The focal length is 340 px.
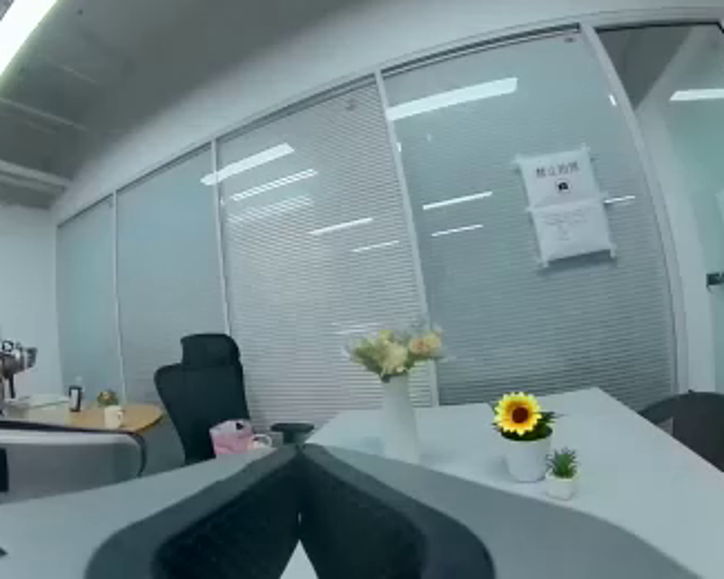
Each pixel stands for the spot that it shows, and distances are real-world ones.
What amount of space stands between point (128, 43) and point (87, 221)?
5.163ft

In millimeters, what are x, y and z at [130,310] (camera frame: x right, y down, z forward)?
(-1636, 163, 2042)

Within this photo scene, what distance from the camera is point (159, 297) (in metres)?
1.970

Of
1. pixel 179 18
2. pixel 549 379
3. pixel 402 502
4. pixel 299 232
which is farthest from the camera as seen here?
pixel 179 18

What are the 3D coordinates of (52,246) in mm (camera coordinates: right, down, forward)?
(-2964, -412, 2413)

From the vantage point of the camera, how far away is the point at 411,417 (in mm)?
807

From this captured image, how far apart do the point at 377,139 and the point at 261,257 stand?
2.909 feet

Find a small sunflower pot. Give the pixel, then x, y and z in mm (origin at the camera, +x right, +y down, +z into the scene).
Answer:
(520, 435), at (334, 300, 656)

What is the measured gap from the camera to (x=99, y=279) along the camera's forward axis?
2166 mm

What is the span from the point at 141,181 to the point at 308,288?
1.616m

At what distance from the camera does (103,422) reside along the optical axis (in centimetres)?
124.8

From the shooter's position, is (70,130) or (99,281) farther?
(70,130)

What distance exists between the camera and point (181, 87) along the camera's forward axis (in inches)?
81.06

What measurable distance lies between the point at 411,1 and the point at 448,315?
185.1 centimetres

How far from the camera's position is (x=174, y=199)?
198.3 centimetres

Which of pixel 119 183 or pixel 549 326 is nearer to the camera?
pixel 549 326

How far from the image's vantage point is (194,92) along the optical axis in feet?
6.619

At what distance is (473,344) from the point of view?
1.503 meters
